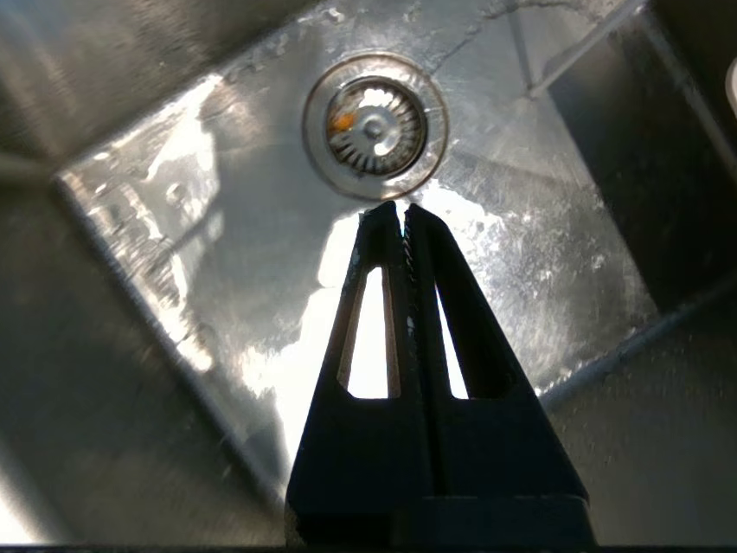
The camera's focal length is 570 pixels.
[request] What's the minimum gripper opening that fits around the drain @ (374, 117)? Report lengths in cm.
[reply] 11.4
